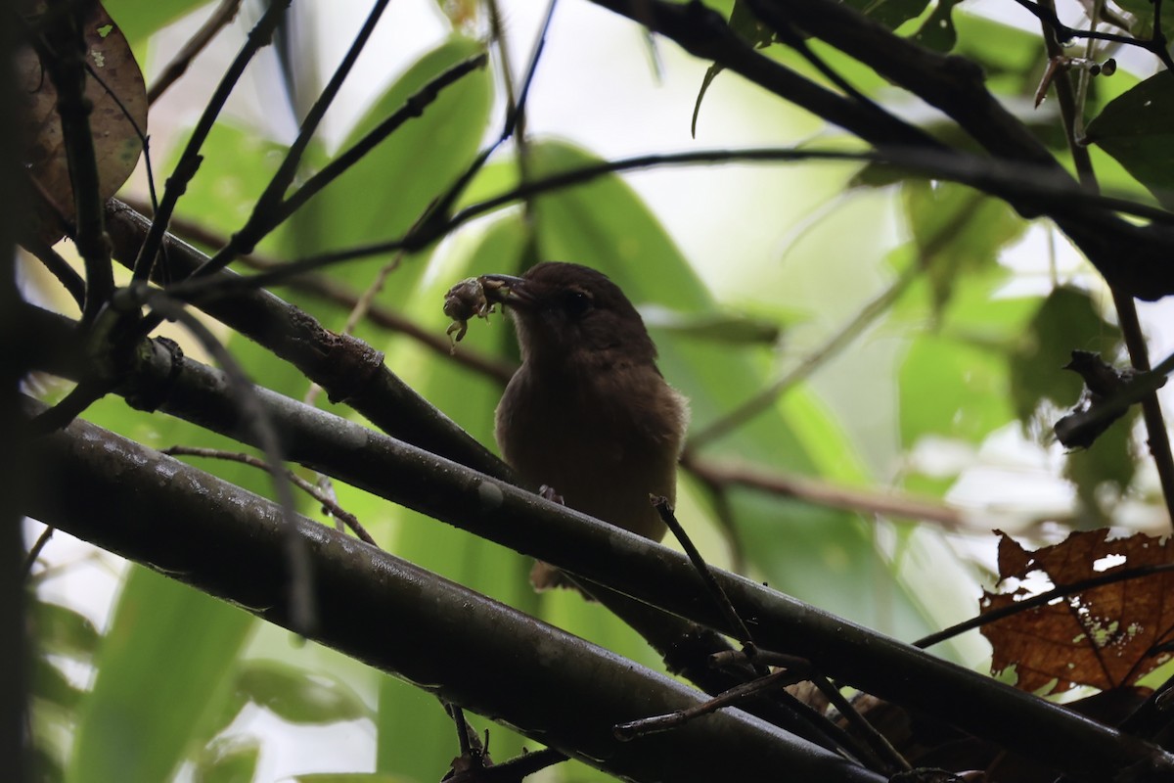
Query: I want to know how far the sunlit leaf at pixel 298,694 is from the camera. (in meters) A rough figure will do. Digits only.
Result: 0.66
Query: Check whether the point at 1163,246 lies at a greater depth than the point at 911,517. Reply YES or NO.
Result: NO.
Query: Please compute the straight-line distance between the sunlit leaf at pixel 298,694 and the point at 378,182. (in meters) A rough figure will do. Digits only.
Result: 0.26
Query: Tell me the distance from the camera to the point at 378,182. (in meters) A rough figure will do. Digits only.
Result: 0.80
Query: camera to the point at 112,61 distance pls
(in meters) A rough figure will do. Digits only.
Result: 0.49
